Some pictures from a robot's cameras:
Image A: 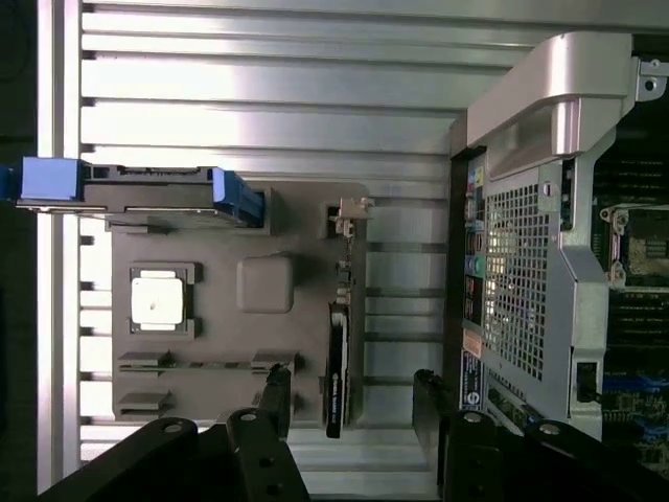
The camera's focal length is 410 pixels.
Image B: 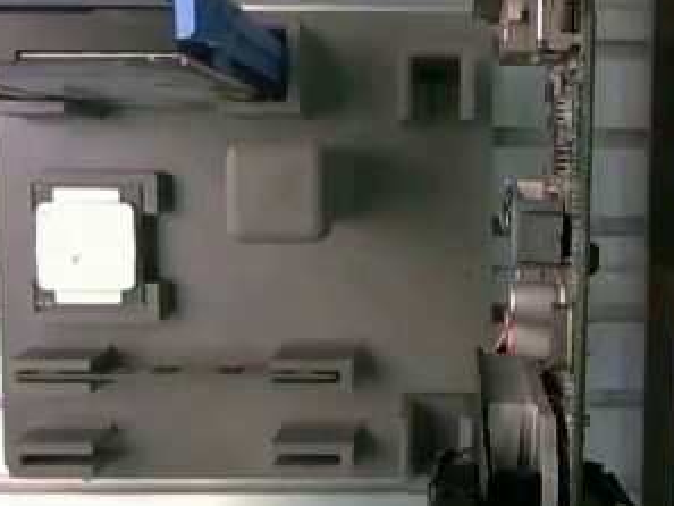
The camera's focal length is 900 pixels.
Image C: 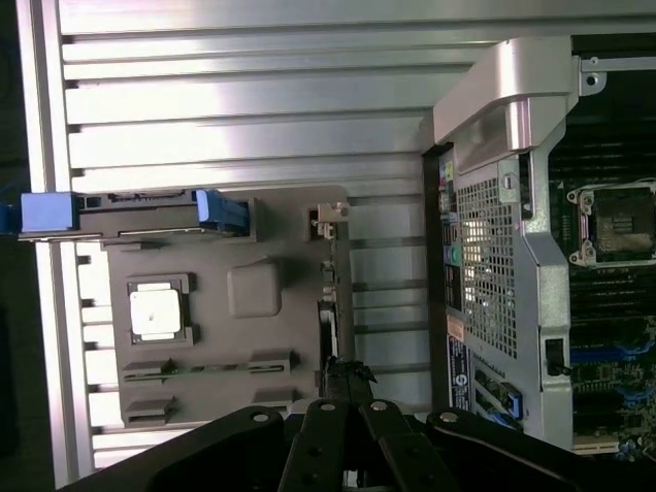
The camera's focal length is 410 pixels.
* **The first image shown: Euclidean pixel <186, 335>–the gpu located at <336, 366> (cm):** 13.8
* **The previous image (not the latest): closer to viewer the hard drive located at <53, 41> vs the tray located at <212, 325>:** hard drive
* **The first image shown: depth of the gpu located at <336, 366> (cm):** 28.4
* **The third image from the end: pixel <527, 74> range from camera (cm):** 21.9
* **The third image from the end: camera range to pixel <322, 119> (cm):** 35.9
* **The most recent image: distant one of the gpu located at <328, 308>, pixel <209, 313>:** pixel <209, 313>
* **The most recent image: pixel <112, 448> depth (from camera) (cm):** 37.5
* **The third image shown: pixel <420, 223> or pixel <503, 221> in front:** pixel <503, 221>
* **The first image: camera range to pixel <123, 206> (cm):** 20.3
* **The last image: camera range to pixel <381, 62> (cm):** 37.5
